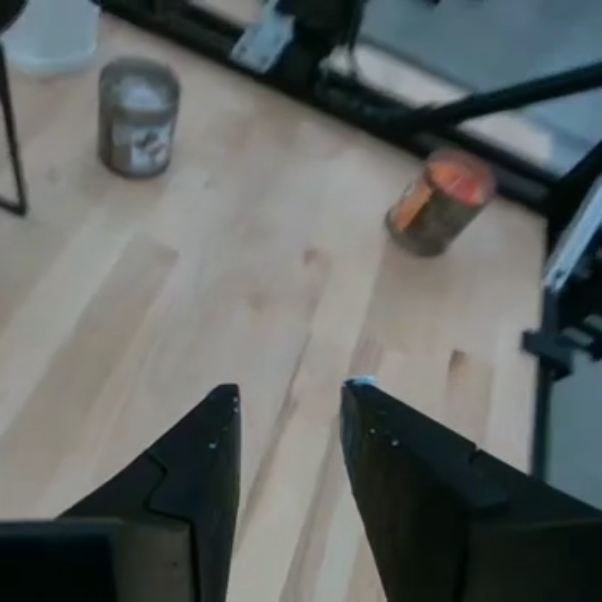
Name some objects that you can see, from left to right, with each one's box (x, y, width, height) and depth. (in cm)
metal can: [99, 57, 82, 120], 48.5 cm
metal can: [386, 150, 109, 106], 52.6 cm

